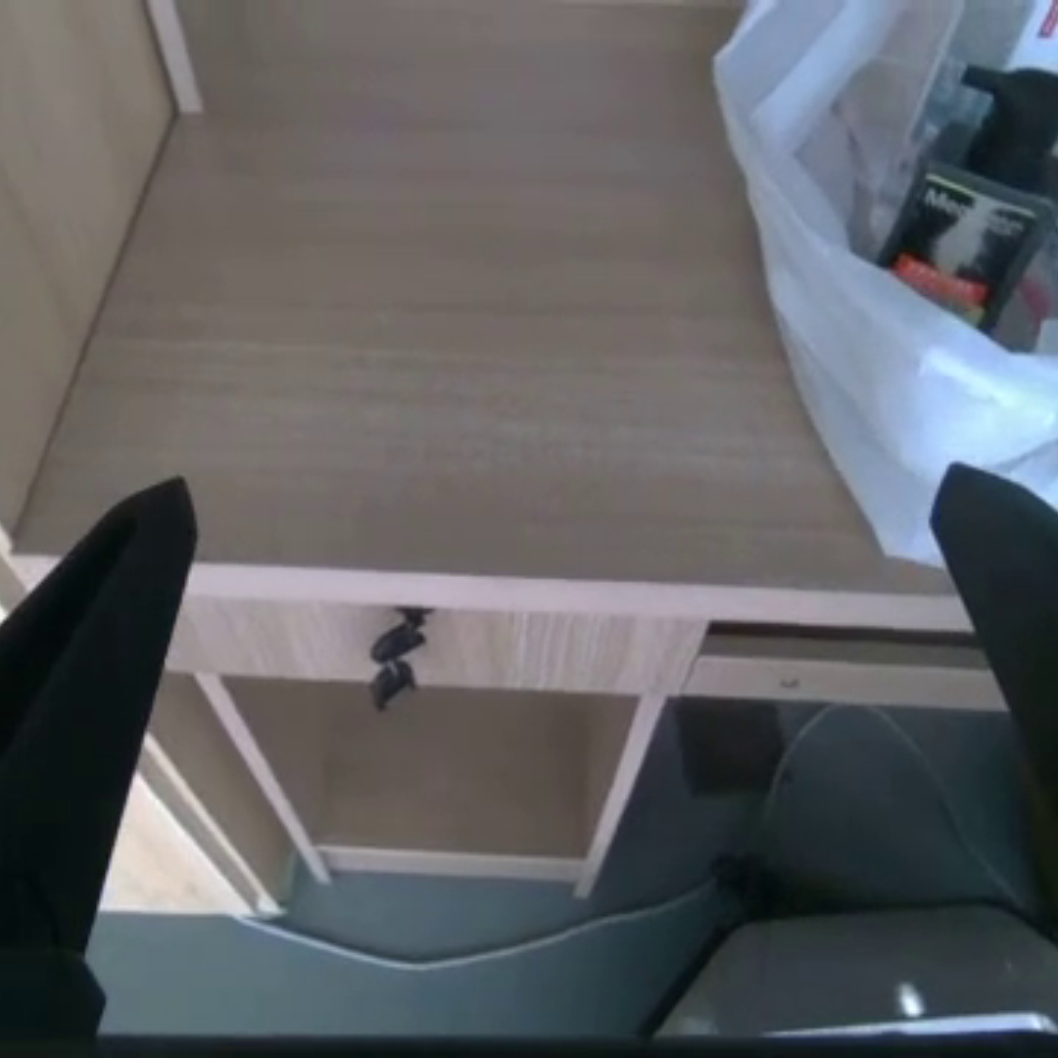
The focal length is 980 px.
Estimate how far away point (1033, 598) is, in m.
0.109
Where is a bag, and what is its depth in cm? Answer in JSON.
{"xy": [924, 401], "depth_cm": 35.0}
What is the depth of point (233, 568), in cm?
41.7
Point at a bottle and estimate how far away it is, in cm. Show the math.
Pixel: (994, 186)
Endpoints: (925, 154), (1057, 220)
Span in pixels = √((1057 − 925)² + (220 − 154)²) = 148 px
True span ≈ 6.1 cm
Distance = focal length × true span / span in pixels = 980 × 6.1 / 148 = 40.4 cm
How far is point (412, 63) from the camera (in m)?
0.629
